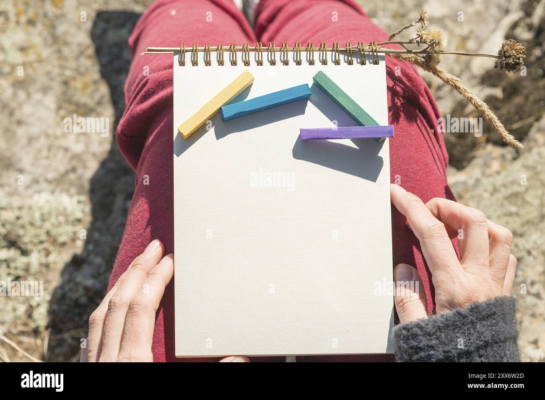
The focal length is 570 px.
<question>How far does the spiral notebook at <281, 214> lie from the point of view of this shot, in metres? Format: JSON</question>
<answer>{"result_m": 0.401}</answer>
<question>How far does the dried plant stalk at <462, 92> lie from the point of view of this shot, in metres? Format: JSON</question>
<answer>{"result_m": 0.430}</answer>
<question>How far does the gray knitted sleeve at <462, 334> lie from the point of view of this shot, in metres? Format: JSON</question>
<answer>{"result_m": 0.363}</answer>
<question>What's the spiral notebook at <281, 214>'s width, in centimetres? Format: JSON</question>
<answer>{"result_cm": 15.1}</answer>
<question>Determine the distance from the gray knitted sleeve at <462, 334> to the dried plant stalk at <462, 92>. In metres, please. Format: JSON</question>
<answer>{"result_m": 0.183}</answer>
